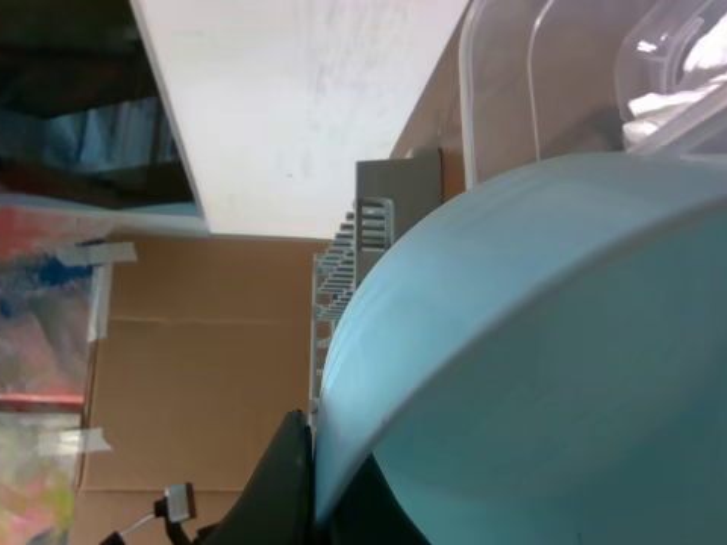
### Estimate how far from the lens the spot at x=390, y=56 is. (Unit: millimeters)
From the lens, the spot at x=390, y=56 is about 609 millimetres away.

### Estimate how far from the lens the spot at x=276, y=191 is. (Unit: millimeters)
From the lens, the spot at x=276, y=191 is about 984 millimetres away.

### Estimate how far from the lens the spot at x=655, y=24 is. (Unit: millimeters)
From the lens, the spot at x=655, y=24 is about 252 millimetres away.

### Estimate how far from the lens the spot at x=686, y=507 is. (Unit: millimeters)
From the lens, the spot at x=686, y=507 is about 140 millimetres away.

